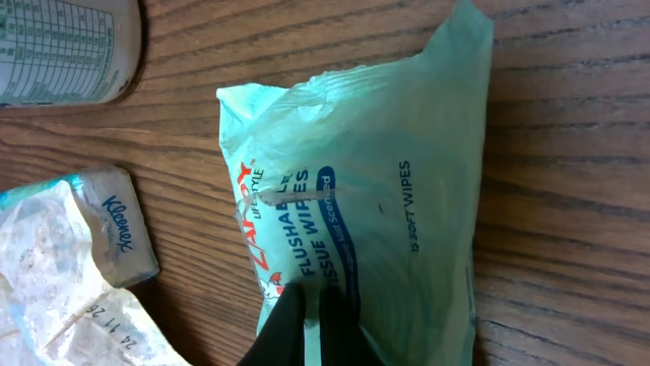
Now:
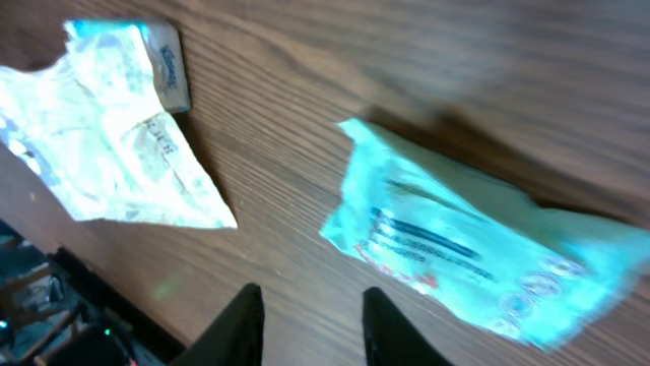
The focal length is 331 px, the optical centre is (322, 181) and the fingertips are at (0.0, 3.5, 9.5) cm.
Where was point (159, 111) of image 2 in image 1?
[106, 289]
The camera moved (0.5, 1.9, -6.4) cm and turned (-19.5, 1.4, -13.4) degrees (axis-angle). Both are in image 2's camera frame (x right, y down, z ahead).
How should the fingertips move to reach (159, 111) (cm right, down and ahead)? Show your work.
Same point in image 1: (106, 289)
Lens distortion: small
Without the rotation = (106, 289) rotated by (19.5, -1.4, 13.4) degrees = (94, 122)
Shift in x = 94 - 159 = -65 px
Pixels from centre = 94 - 322 = -228 px
Depth = (focal length × move right - pixels from centre × move ahead) / shift = (331 × 0.5 - (-228) × (-6.4)) / (-65) = (165.5 - 1459.2) / (-65) = -1293.7 / (-65) = 19.9 cm
Right of the camera = (x - centre x) × depth / focal length = (159 - 322) × 19.9 / 331 = -9.8 cm
Down from the camera = (y - centre y) × depth / focal length = (111 - 181) × 19.9 / 331 = -4.2 cm
Offset = (right, down, depth) - fingertips = (-9.8, -4.2, 19.9) - (0.0, 3.5, 9.5) = (-9.8, -7.7, 10.4) cm
Would closing now pinch that exact spot? no
